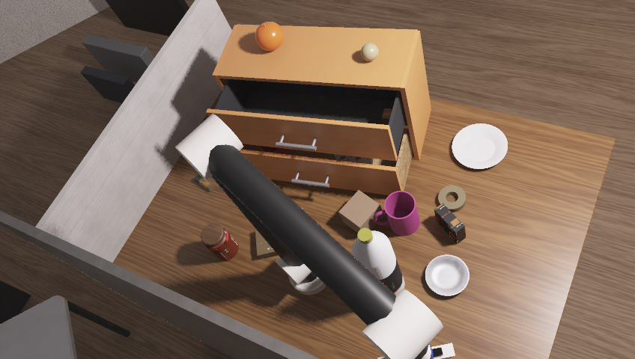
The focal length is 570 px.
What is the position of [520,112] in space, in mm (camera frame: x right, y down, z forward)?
(875, -288, 2436)

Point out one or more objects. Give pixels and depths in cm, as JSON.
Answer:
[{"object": "bottle", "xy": [378, 258], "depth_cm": 120.6}, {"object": "ball", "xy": [369, 51], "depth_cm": 134.6}, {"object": "box", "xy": [360, 212], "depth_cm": 147.6}]

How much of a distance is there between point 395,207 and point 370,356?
0.385 meters

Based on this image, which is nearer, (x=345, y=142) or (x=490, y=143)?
(x=345, y=142)

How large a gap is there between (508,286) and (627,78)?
1501 mm

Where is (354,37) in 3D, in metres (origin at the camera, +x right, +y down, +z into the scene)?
(0.094, -0.361, 1.433)

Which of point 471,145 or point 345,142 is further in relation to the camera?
point 471,145

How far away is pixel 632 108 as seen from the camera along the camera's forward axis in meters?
2.312

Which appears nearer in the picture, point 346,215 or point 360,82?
point 360,82

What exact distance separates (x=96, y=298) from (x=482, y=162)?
6.017 feet

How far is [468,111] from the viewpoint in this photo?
63.93 inches

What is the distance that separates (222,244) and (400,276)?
0.481 m

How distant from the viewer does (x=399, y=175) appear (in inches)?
57.71

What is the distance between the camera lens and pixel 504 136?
5.028ft

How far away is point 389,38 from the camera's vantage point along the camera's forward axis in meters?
1.401

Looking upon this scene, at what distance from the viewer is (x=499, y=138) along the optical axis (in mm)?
1541

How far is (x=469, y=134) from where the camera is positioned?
1575mm

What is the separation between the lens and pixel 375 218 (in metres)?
1.449
